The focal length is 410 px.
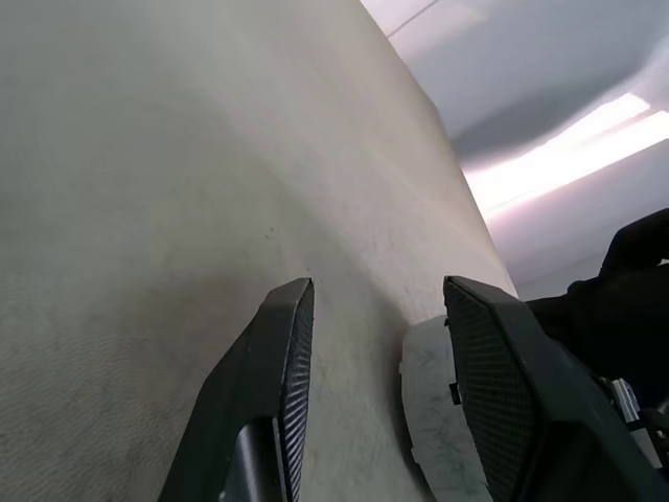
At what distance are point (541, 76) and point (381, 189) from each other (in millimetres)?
757

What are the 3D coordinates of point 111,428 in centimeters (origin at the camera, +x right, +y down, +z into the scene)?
(-4.4, 3.5, 8.1)

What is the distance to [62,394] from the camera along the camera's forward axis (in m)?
0.077

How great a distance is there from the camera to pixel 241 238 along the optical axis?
0.142 metres

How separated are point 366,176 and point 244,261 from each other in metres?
0.171

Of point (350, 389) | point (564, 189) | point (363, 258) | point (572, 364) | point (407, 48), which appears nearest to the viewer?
point (572, 364)

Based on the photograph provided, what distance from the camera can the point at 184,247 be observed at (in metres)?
0.118

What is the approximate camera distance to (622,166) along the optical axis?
968mm

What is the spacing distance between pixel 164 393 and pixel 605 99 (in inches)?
42.58

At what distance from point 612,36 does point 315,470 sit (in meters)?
1.040

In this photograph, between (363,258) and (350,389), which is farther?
(363,258)

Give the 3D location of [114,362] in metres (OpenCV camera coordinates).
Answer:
(-0.047, 0.024, 0.088)

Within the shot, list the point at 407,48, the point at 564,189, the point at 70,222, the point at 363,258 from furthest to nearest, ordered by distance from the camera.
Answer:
the point at 564,189 > the point at 407,48 > the point at 363,258 > the point at 70,222

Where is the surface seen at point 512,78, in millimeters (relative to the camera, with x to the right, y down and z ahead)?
(371, -363, 852)

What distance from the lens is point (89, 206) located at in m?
0.100

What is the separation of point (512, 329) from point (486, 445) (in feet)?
0.080

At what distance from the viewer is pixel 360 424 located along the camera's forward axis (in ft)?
0.485

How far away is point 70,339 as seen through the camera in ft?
0.271

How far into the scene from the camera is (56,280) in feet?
0.281

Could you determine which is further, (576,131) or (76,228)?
(576,131)

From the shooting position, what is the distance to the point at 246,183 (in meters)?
0.161

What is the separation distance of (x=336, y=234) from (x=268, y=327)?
4.99 inches

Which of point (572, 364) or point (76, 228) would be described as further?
point (76, 228)
